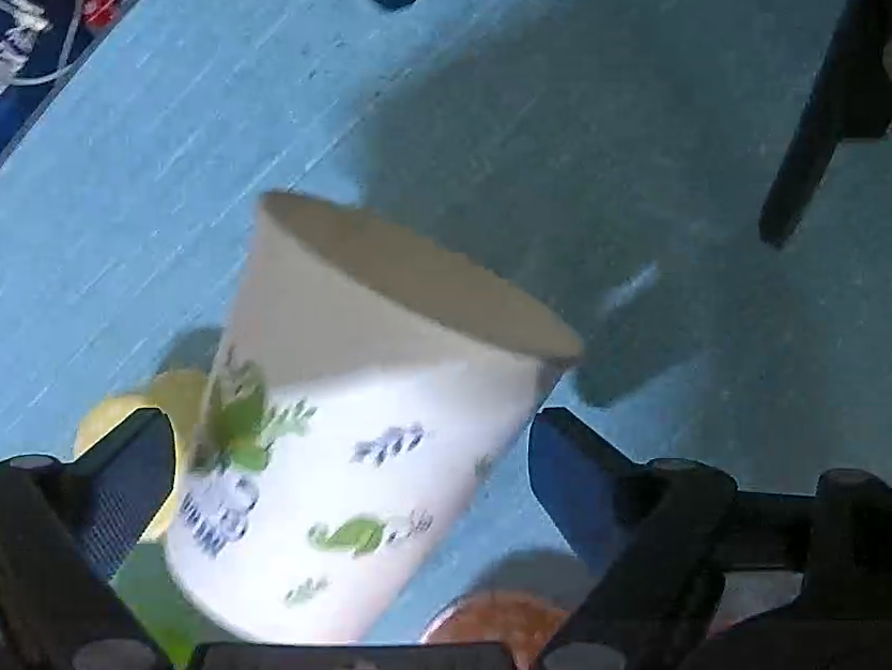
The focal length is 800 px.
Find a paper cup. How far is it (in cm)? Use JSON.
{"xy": [380, 368], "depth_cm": 12.2}
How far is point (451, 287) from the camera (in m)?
0.14
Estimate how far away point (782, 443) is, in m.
0.15
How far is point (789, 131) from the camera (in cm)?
16.0
